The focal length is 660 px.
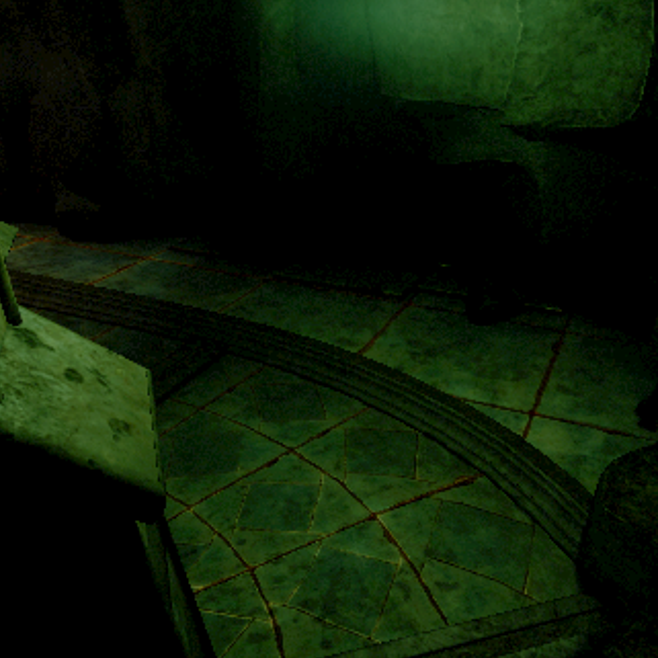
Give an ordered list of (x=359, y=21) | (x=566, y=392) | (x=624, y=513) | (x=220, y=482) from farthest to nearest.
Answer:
(x=359, y=21) → (x=566, y=392) → (x=220, y=482) → (x=624, y=513)

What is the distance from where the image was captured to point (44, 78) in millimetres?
11310

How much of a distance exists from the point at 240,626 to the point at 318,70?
711 cm

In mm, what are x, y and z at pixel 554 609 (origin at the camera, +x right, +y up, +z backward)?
(1559, -1949, -4191)

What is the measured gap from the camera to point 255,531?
16.9ft

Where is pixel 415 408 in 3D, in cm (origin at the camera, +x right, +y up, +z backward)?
(89, -83, -654)

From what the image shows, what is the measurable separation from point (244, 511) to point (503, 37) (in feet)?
15.9

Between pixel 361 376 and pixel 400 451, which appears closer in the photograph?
pixel 400 451

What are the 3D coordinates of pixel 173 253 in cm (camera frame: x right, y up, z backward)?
(-231, 107, -1052)

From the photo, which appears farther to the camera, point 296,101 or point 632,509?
point 296,101

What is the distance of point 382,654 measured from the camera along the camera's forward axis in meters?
3.95

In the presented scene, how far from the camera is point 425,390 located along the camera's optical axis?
6.56 m

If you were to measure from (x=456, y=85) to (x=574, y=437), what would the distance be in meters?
3.94

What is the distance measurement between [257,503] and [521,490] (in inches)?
88.6

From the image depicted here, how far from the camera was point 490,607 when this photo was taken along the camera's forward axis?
433 cm

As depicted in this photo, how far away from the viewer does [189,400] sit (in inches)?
277

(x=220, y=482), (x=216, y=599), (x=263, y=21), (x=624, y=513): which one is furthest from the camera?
(x=263, y=21)

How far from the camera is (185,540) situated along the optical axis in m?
5.11

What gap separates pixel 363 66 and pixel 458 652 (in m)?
7.79

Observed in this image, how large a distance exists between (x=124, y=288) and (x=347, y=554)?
564 centimetres

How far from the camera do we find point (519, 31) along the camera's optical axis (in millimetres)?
6050

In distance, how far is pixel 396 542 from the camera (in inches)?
196
